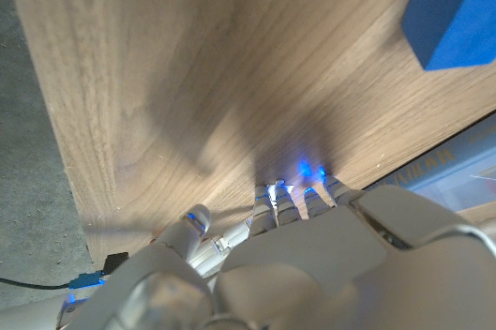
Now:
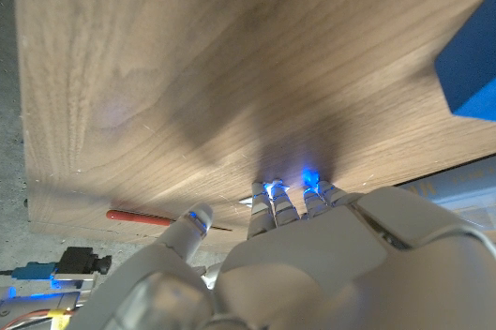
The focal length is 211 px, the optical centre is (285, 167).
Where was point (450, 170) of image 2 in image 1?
[466, 130]
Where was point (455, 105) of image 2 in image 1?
[425, 61]
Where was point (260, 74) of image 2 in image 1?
[240, 83]
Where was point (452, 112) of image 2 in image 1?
[424, 69]
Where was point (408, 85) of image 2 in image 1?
[384, 55]
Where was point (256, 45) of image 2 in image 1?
[228, 58]
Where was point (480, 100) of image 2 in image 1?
[447, 49]
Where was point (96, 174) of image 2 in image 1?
[132, 208]
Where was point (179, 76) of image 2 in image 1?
[173, 104]
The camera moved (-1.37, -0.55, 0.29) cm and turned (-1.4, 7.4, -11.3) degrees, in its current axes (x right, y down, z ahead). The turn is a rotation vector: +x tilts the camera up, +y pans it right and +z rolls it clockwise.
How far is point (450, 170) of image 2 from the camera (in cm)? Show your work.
Same point in image 1: (466, 130)
Lens distortion: small
Corrected for the turn = (466, 130) rotated by (1.4, -7.4, 11.3) degrees = (427, 159)
Disparity in x = 427 - 450 = -23 px
Pixels from centre = 427 - 285 = 142 px
Depth = (focal length * move right - pixels from centre * move ahead) / disparity = (211 * (-1.37) - 142 * 0.29) / (-23) = (-289.07 - 41.18) / (-23) = -330.25 / (-23) = 14.4 cm
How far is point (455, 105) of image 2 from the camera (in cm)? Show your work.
Same point in image 1: (425, 61)
Lens distortion: small, but non-square pixels can throw off triangulation
Estimated depth: about 6.6 cm
